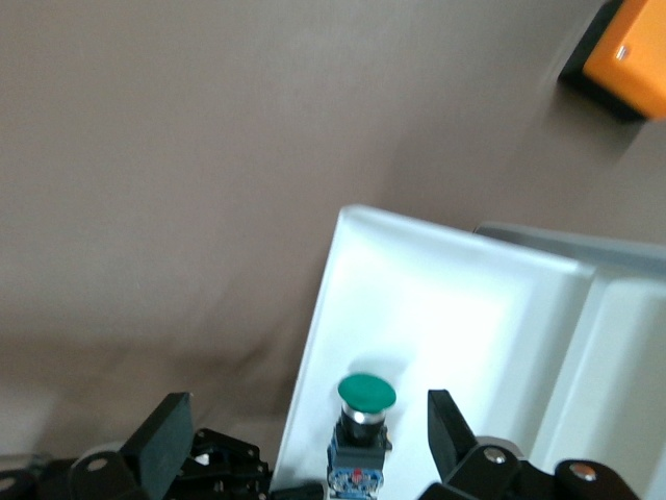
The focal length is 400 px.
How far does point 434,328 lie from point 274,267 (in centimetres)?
15.3

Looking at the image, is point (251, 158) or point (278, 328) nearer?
point (251, 158)

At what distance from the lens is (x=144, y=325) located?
350 millimetres

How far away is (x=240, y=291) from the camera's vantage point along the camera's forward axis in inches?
13.82

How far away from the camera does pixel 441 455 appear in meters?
0.128

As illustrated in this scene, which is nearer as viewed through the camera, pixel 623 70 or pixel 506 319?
pixel 506 319

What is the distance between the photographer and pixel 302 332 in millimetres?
362

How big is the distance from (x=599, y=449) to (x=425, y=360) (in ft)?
0.330

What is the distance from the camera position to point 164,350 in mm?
356

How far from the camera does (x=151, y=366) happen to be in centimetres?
35.7

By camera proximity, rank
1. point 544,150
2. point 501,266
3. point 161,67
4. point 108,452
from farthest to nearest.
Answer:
point 544,150 → point 161,67 → point 501,266 → point 108,452

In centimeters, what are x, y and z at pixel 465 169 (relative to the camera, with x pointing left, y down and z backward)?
(-11.2, -7.1, -34.5)

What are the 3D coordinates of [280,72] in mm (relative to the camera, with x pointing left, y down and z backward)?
(44, -144, -321)

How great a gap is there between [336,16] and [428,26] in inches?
2.92

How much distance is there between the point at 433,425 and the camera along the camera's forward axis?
0.138 metres

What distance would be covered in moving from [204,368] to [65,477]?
268 mm

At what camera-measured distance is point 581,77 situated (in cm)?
31.4

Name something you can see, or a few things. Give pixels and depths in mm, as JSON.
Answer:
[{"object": "tray floor", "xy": [447, 302], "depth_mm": 253}, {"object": "drawer", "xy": [307, 432], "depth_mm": 264}, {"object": "button", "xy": [364, 396], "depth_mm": 245}]
